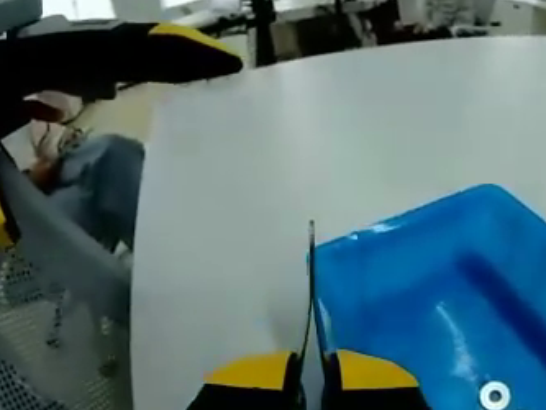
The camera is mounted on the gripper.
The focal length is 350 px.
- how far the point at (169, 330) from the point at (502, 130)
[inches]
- approx 14.9 in
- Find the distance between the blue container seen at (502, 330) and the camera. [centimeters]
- It's about 14.9 cm away.
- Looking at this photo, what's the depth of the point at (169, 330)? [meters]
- About 0.199 m from the camera.
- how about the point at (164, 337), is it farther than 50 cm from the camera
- no
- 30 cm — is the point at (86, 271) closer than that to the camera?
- yes
